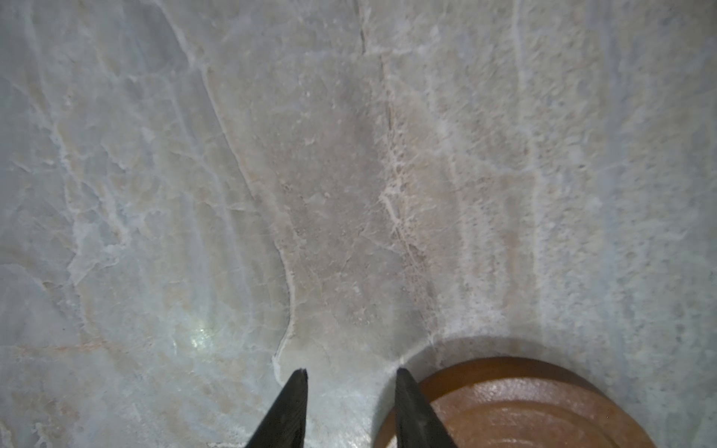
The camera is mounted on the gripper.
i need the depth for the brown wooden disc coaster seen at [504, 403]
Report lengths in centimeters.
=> 9.2 cm
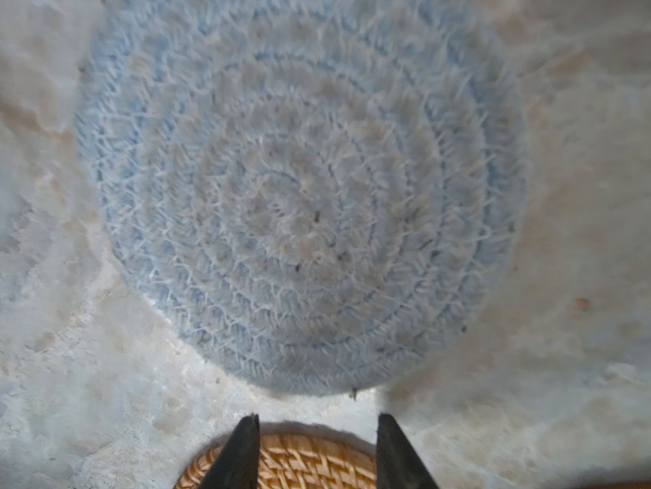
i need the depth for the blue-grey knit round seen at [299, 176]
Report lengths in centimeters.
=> 8.4 cm
